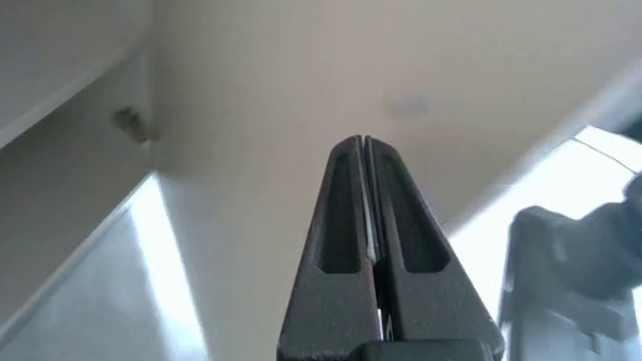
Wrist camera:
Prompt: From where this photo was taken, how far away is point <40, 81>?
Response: 385 mm

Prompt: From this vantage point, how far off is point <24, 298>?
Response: 527 mm

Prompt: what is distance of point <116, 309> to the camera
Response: 682 mm

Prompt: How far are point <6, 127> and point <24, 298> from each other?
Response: 286 mm

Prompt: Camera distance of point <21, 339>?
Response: 614 mm

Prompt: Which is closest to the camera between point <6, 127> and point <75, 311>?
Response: Point <6, 127>

